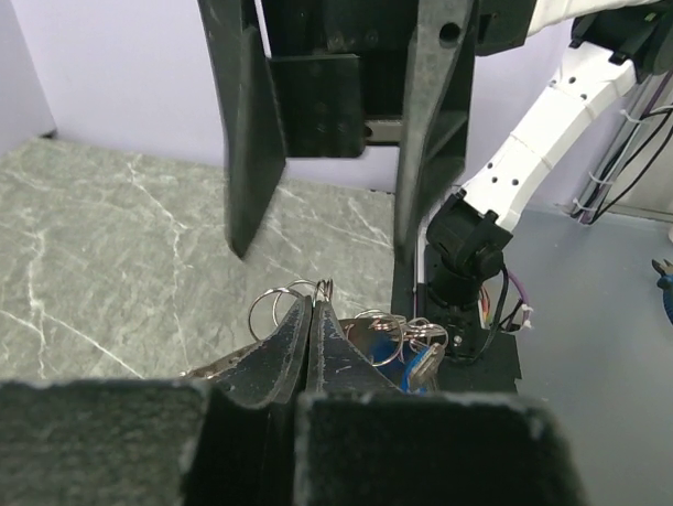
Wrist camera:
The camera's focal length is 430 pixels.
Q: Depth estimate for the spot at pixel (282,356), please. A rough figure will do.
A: approximately 4 in
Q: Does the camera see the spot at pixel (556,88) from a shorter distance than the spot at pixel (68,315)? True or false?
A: true
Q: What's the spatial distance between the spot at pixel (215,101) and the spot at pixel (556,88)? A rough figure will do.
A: approximately 22 in
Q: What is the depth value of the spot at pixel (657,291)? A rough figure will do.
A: approximately 25 in
